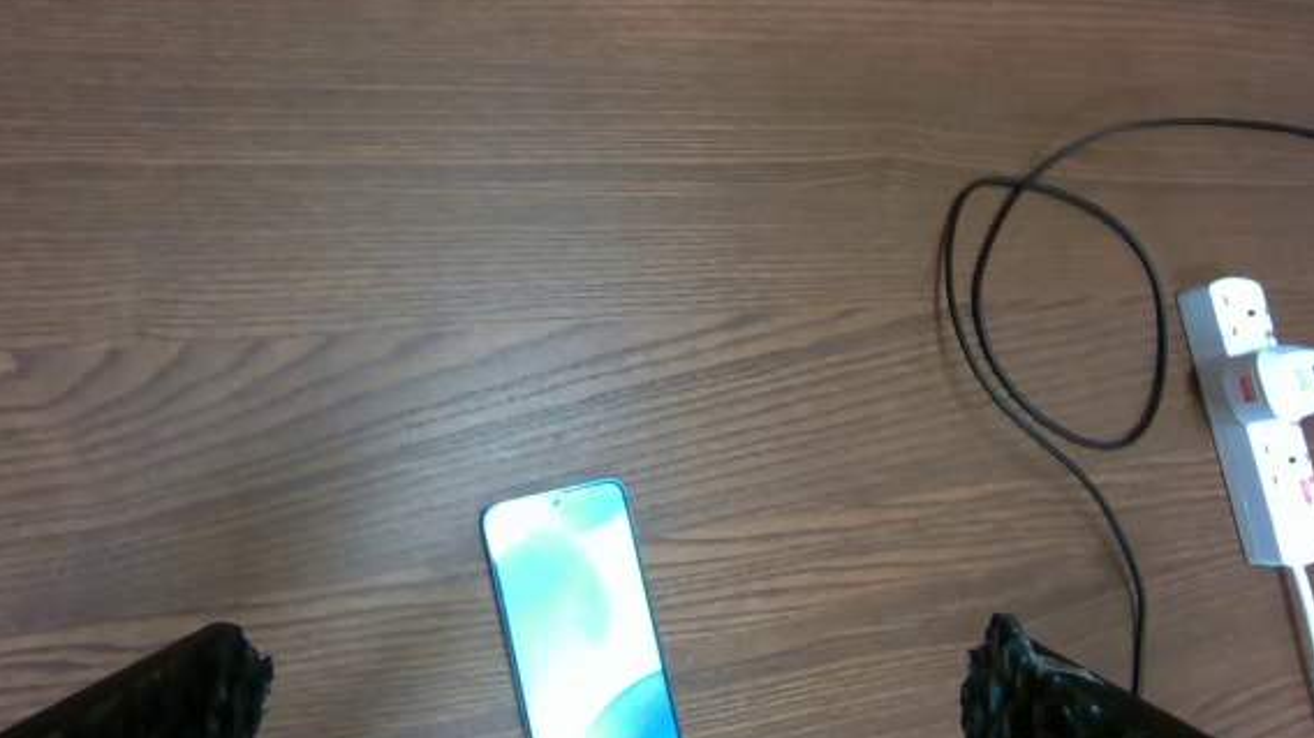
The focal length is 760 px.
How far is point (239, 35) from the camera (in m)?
0.383
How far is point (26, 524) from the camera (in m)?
0.320
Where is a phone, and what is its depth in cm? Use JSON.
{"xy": [558, 535], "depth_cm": 38.0}
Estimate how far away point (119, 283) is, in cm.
34.7
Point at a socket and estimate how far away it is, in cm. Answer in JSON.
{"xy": [1278, 503], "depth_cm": 52.0}
